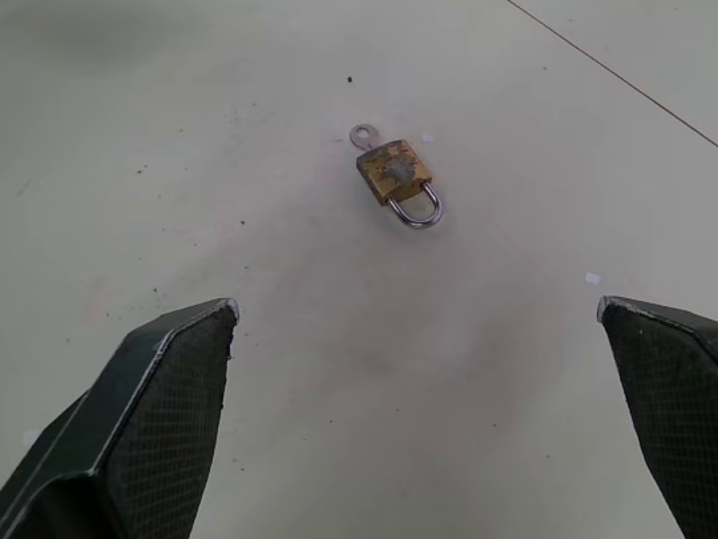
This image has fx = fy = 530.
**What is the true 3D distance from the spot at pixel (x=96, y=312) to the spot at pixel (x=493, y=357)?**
approx. 5.6 inches

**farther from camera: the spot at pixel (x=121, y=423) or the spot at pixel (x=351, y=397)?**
the spot at pixel (x=351, y=397)

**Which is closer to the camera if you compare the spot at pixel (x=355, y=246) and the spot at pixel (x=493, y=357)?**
the spot at pixel (x=493, y=357)

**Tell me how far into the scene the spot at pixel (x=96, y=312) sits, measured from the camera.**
approx. 7.6 inches

